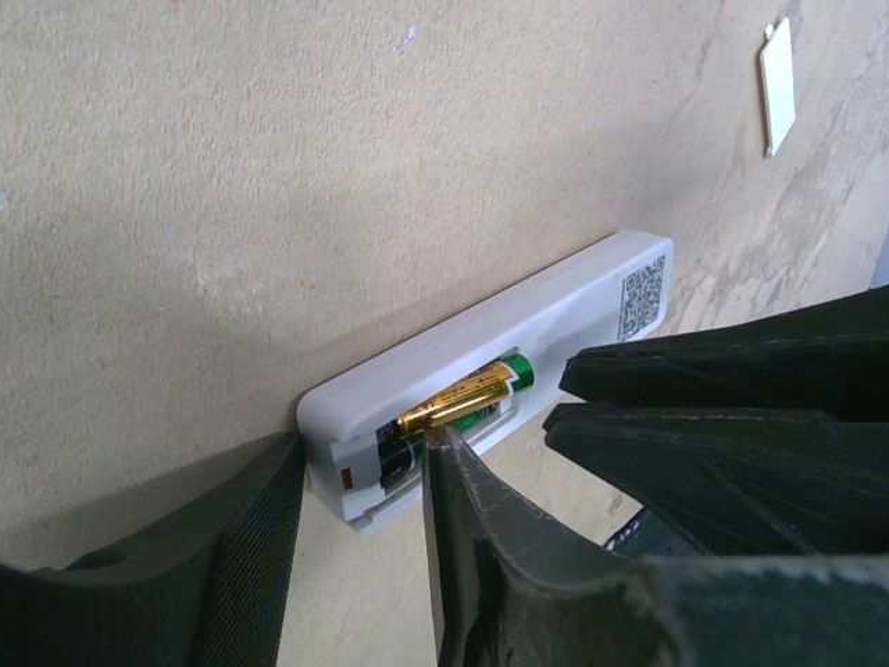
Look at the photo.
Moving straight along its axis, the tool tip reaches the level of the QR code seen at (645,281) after 7 centimeters.
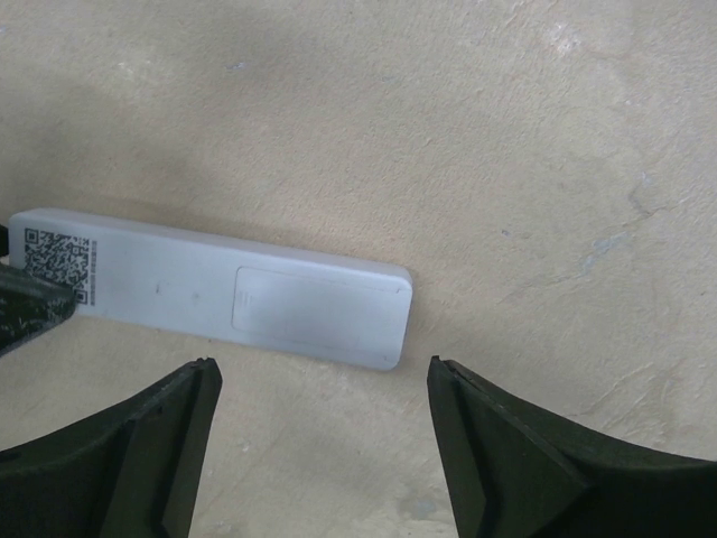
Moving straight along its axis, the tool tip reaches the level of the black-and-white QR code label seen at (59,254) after 4 centimeters.
